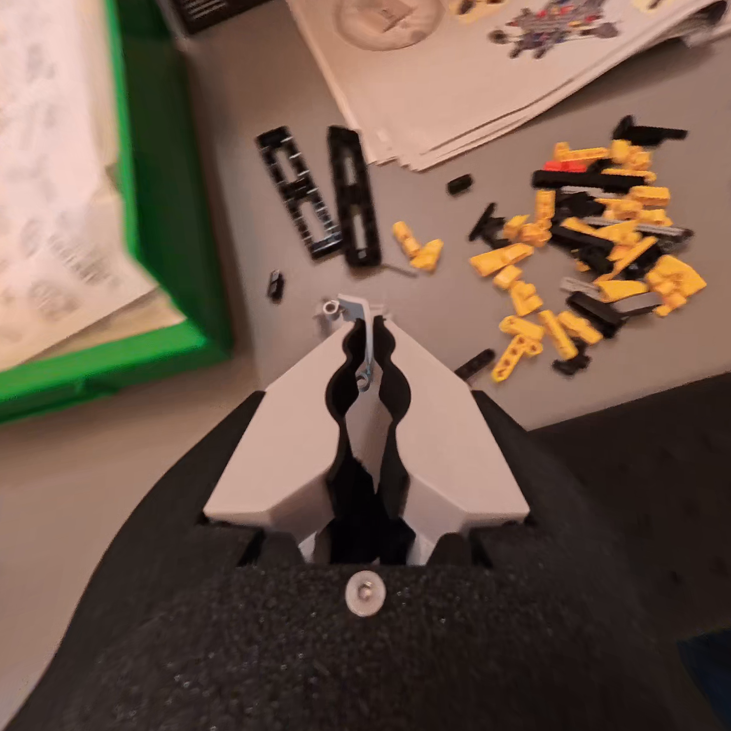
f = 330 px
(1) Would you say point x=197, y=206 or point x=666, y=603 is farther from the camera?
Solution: Point x=197, y=206.
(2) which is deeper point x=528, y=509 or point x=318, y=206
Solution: Point x=318, y=206.
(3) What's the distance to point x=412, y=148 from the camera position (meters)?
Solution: 0.229 m.
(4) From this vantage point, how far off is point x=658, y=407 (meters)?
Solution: 0.166 m.
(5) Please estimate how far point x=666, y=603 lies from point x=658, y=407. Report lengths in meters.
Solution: 0.086 m.
